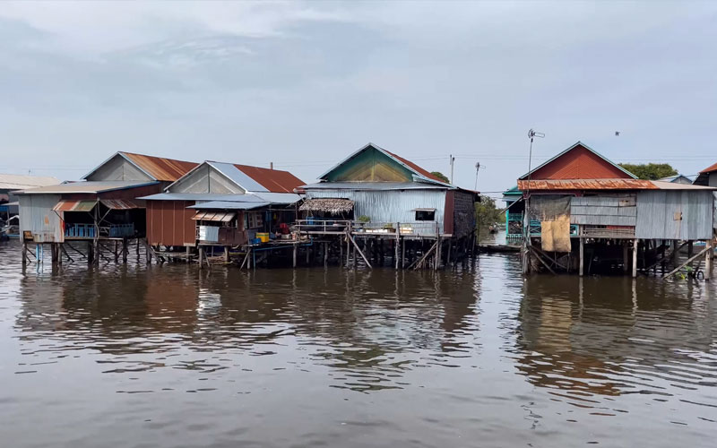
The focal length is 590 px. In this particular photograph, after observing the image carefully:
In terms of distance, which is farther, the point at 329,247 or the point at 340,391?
the point at 329,247

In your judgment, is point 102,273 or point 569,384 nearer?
point 569,384

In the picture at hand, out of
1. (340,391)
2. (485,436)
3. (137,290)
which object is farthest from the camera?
(137,290)

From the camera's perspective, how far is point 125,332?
18.9 m

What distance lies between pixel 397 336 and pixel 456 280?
1365 centimetres

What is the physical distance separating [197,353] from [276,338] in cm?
266

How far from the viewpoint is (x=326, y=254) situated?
122ft

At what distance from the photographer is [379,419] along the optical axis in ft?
39.0

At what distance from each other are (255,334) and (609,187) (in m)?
21.1

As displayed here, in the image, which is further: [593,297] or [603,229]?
[603,229]

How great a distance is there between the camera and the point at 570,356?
54.1ft

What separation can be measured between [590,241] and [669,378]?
21.3 meters

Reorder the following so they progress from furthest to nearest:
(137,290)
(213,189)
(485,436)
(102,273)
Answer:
1. (213,189)
2. (102,273)
3. (137,290)
4. (485,436)

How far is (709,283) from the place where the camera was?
3023 cm

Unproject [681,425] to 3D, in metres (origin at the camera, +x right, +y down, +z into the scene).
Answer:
(6.36, 3.96, 11.70)

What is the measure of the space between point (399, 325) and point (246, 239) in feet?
53.0

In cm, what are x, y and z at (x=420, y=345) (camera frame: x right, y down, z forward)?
(184, 360, 1761)

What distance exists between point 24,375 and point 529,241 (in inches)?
1003

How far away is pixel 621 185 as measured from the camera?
102 feet

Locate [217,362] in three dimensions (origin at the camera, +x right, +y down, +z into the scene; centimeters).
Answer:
(-371, 364, 1563)

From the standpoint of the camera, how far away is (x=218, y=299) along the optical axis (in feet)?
82.3

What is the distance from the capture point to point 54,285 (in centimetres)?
2909

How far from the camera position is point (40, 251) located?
37.8m
